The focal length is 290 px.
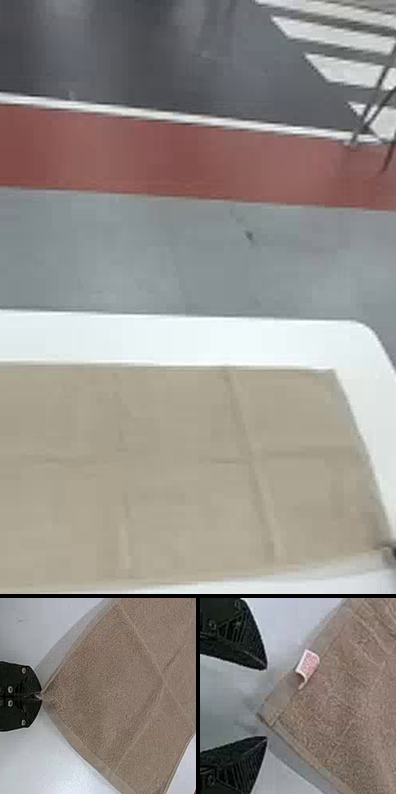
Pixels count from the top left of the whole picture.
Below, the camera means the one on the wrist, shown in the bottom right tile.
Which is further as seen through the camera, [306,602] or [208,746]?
[306,602]

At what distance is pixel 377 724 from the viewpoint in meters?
0.278

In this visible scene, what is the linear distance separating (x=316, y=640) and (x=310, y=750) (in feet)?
0.344

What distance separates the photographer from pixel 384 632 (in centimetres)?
32.1

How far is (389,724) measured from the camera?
0.287 metres

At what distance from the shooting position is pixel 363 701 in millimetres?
278

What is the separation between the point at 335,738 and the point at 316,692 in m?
0.043

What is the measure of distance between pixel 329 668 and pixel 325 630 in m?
0.041

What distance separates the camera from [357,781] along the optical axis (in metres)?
0.249

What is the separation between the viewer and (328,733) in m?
0.251

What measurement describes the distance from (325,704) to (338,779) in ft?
0.216

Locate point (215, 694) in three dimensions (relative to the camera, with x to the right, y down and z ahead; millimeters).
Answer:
(-56, -1, 227)

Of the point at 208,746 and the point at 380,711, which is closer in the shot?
the point at 208,746

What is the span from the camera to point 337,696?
26.6 cm

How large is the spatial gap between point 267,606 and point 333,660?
74 millimetres

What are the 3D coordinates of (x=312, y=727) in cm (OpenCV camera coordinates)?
(1.3, 2.6, 24.6)

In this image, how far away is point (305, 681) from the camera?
0.831ft

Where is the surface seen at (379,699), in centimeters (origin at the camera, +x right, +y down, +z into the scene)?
(8.3, 0.3, 28.9)

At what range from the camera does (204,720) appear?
21.8cm

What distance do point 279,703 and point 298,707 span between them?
1.6 cm
